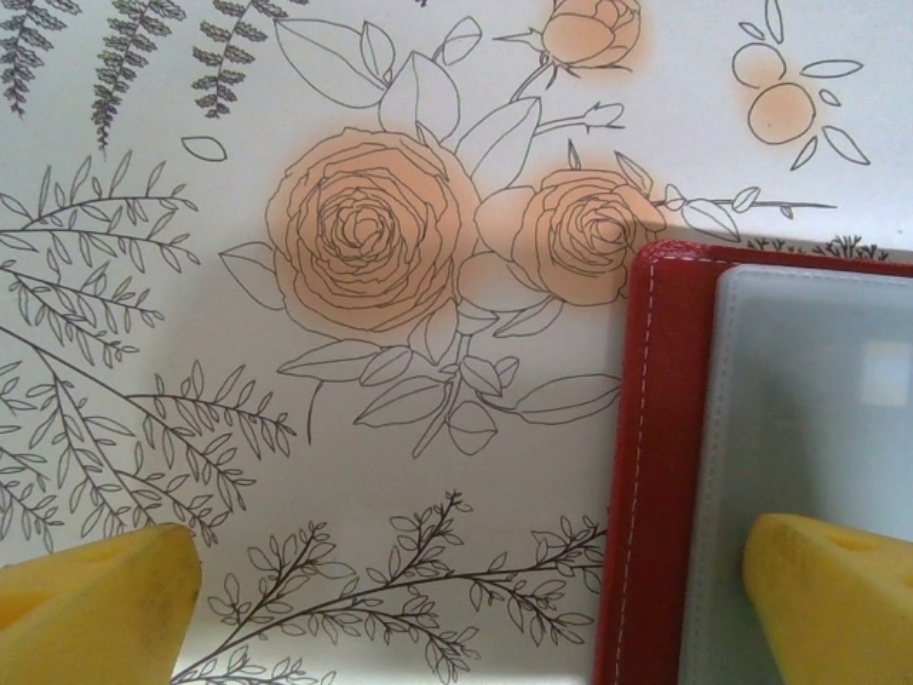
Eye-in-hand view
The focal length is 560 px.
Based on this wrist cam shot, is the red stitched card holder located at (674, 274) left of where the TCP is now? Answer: no
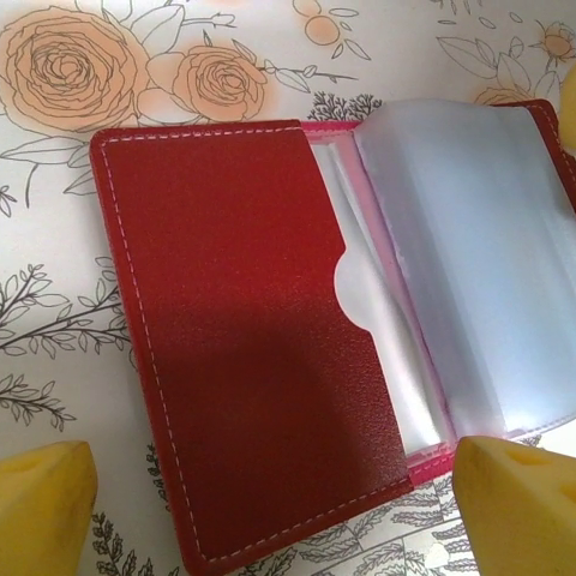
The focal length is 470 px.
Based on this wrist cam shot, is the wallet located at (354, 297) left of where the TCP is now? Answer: no
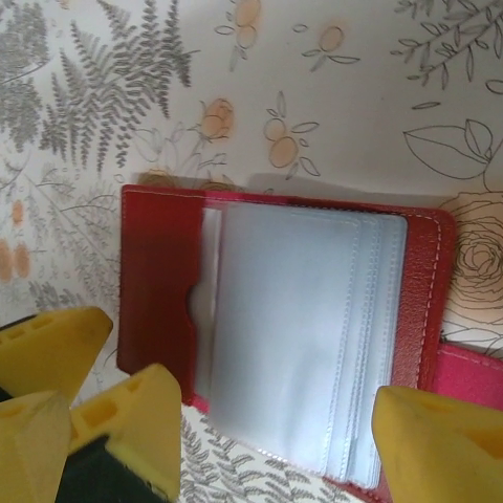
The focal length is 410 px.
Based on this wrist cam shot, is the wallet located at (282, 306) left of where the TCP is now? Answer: no
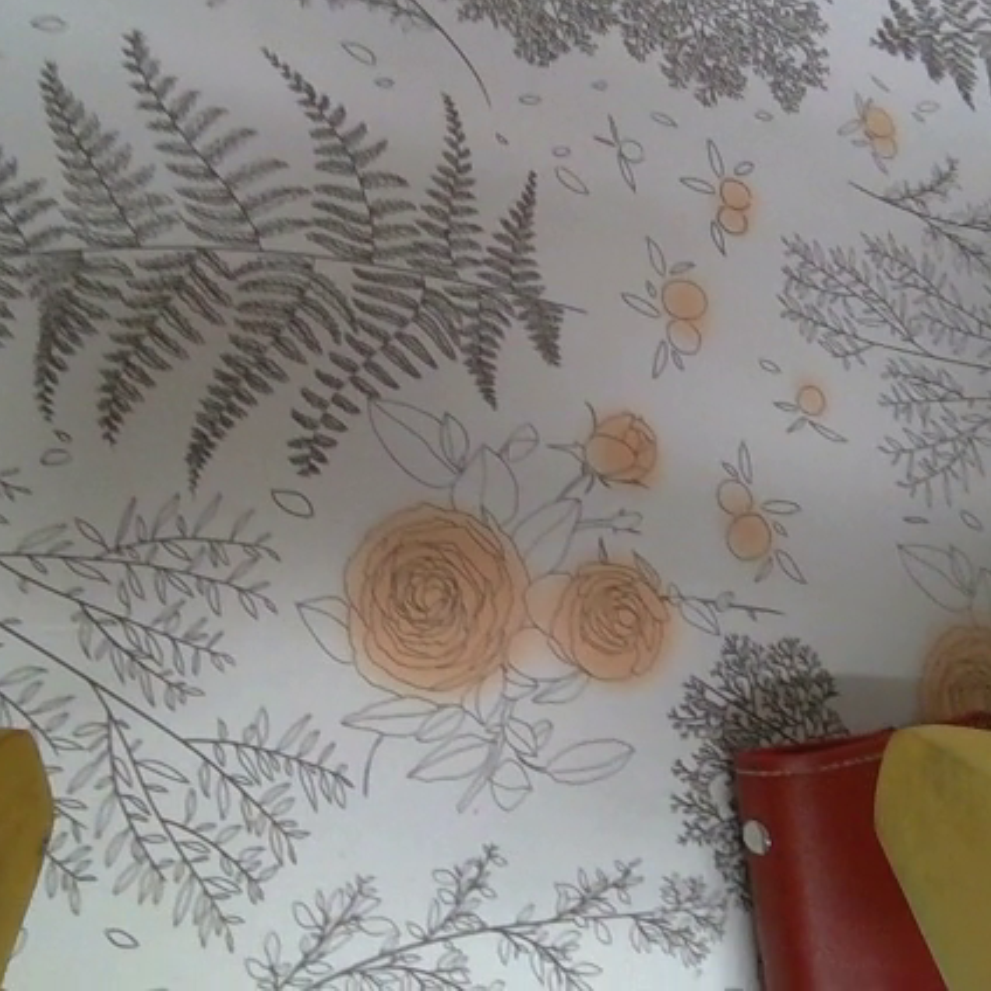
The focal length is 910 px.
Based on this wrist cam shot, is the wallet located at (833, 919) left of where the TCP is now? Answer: no
